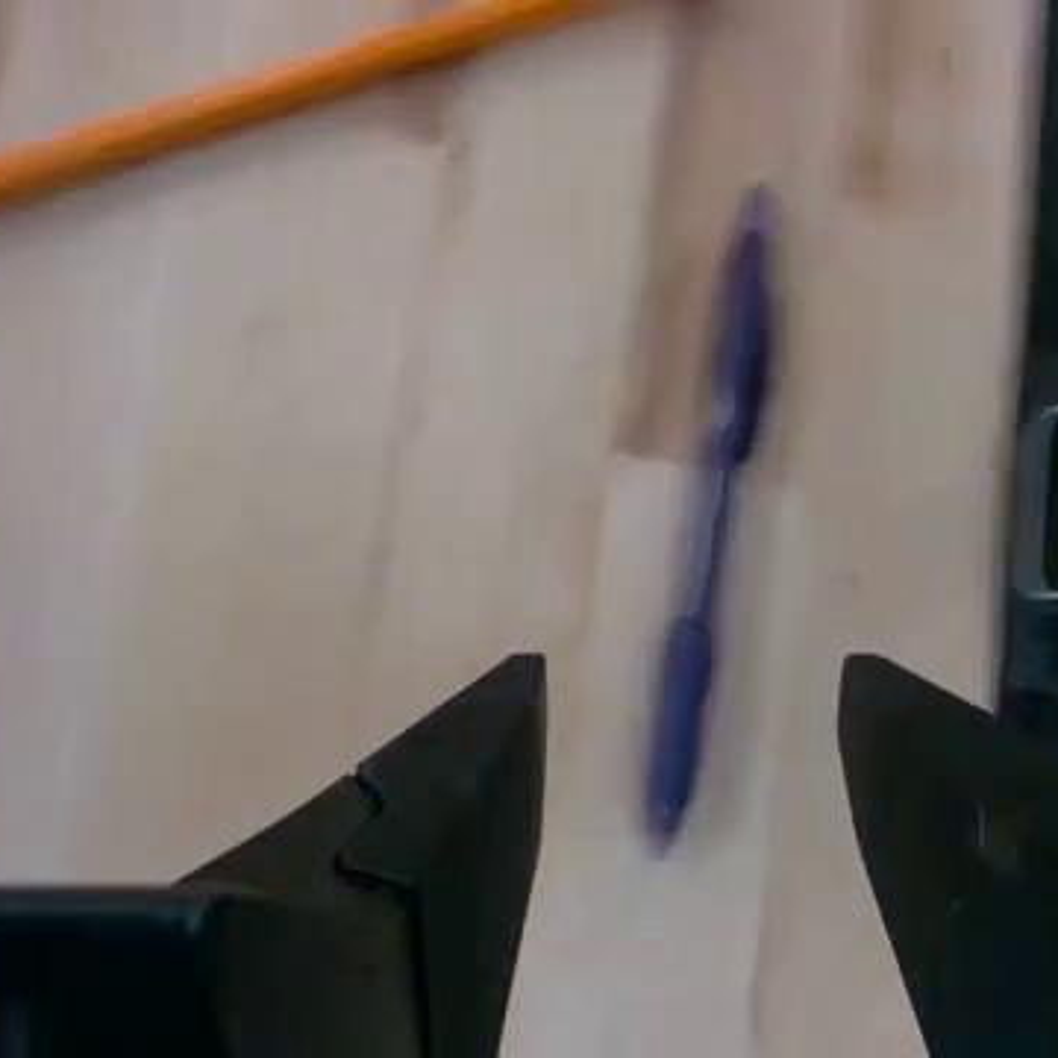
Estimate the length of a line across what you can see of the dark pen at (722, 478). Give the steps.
True span ≈ 14.4 cm
Edge pixels: (665, 848), (767, 189)
Apparent span = √((767 − 665)² + (848 − 189)²) = 667 px
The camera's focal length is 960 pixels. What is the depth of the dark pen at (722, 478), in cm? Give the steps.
Distance from the camera = focal length × true span / apparent span = 960 × 14.4 / 667 = 20.7 cm
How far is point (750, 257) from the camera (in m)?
0.210
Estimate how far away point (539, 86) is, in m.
0.203
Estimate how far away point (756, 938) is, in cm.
19.5
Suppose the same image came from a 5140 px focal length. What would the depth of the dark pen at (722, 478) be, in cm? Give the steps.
Distance from the camera = focal length × true span / apparent span = 5140 × 14.4 / 667 = 111.0 cm
